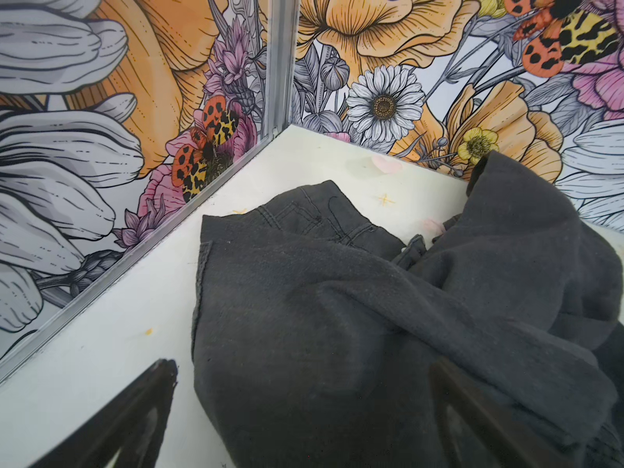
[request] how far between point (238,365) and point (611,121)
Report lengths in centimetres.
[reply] Straight line: 54.1 centimetres.
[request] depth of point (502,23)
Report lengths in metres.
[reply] Depth: 0.348 metres.
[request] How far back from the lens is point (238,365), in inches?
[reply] The camera is 6.0 inches from point (238,365).
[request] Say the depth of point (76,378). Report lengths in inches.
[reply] I'd say 7.0 inches.
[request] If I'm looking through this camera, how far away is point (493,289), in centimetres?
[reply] The camera is 18.0 centimetres from point (493,289).
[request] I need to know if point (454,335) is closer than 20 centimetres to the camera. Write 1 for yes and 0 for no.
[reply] 1
